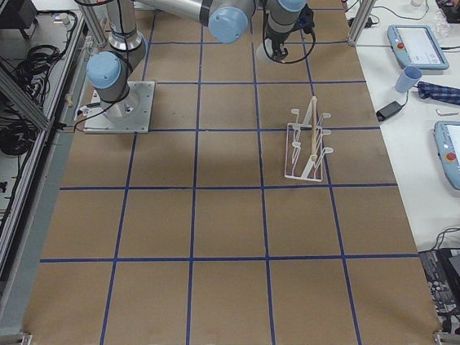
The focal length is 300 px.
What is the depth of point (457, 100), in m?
1.309
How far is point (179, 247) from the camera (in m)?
0.965
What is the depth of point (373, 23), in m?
1.584
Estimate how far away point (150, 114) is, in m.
1.213
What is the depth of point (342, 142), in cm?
115.2
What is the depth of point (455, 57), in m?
1.475
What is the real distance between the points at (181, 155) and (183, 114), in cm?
18.6
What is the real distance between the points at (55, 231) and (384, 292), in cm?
105.1
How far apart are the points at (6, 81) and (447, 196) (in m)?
2.127
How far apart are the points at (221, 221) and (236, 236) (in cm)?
7.0
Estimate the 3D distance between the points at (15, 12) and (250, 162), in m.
2.180
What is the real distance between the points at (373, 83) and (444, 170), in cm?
47.8
